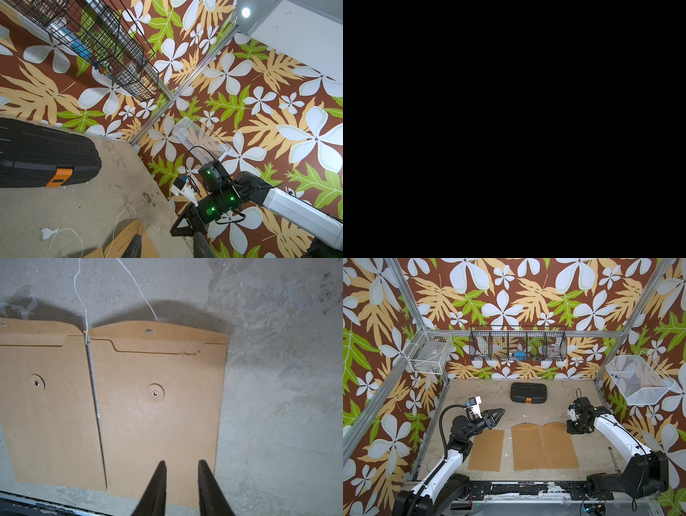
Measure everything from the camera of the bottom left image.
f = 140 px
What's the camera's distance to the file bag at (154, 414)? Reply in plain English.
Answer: The distance from the camera to the file bag at (154, 414) is 20.6 cm.
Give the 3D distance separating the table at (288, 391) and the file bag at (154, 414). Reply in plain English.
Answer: The 3D distance between the table at (288, 391) and the file bag at (154, 414) comes to 17.2 cm.
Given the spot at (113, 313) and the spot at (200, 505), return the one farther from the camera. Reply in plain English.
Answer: From the camera's viewpoint, the farther of the spot at (113, 313) and the spot at (200, 505) is the spot at (113, 313).
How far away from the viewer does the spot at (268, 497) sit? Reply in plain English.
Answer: The spot at (268, 497) lies at roughly 20.5 cm from the camera.
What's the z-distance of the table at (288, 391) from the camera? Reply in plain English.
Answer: The camera sees the table at (288, 391) at a depth of 16.5 cm.
